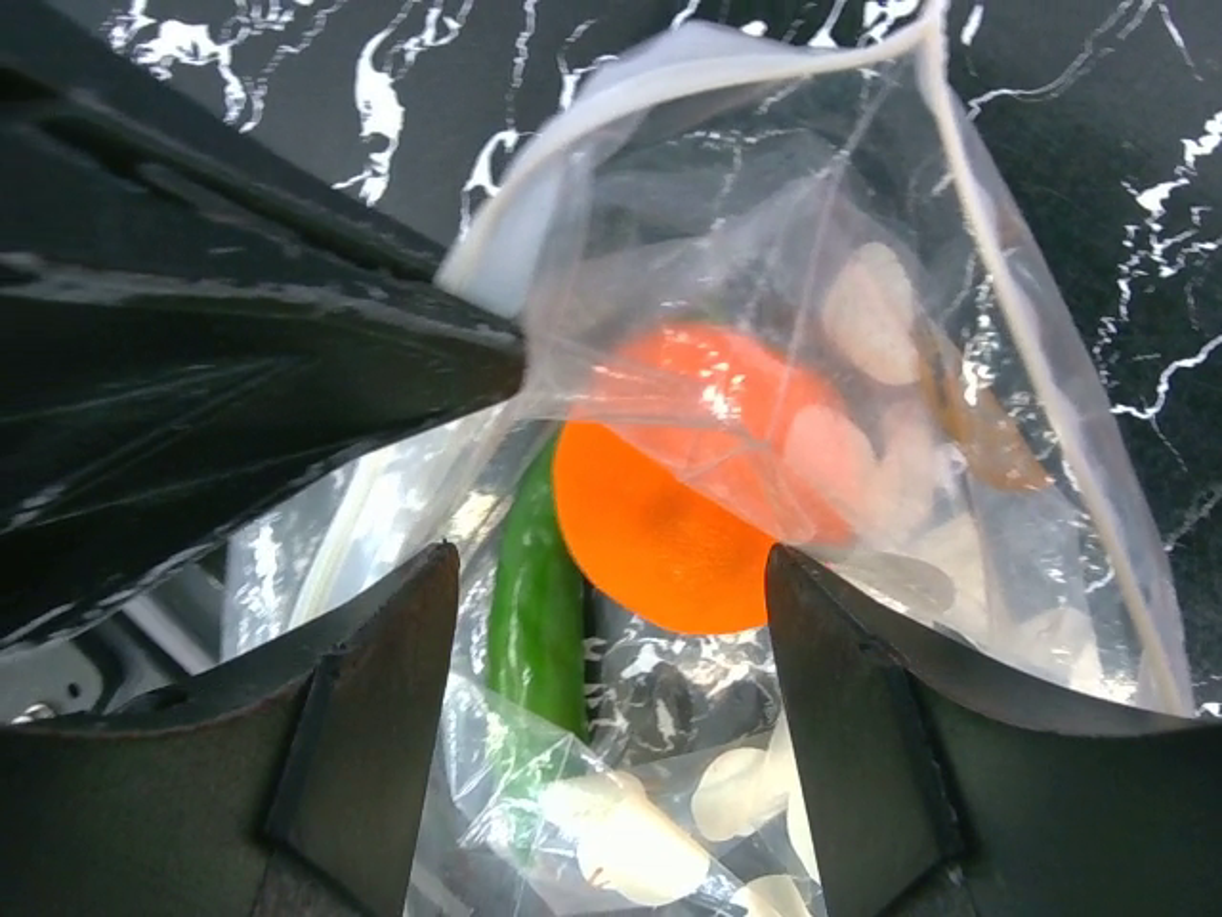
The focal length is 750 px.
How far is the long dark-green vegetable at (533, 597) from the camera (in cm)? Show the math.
True size ≈ 7.4 cm
Edge pixels: (529, 466), (537, 714)
Size in pixels = sqrt((537 - 529)^2 + (714 - 466)^2) = 248 px
Distance from the camera = focal length * true size / size in pixels = 750 * 7.4 / 248 = 22.4 cm
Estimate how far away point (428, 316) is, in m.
0.096
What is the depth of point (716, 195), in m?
0.211
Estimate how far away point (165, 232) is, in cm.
6.9
